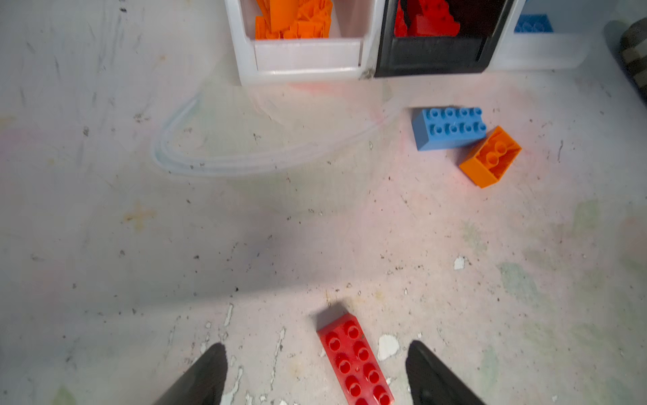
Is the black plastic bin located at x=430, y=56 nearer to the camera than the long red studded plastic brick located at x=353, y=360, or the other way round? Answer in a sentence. Of the long red studded plastic brick located at x=353, y=360 and the black plastic bin located at x=430, y=56, the lower depth value goes to the long red studded plastic brick.
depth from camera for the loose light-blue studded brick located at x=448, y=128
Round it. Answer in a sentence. The loose light-blue studded brick located at x=448, y=128 lies at roughly 8 inches from the camera.
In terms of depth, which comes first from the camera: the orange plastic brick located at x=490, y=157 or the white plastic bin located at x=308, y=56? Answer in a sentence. Of the orange plastic brick located at x=490, y=157 and the white plastic bin located at x=308, y=56, the one in front from the camera's view is the white plastic bin.
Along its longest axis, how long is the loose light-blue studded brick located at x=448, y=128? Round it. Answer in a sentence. The longest side of the loose light-blue studded brick located at x=448, y=128 is approximately 3 inches.
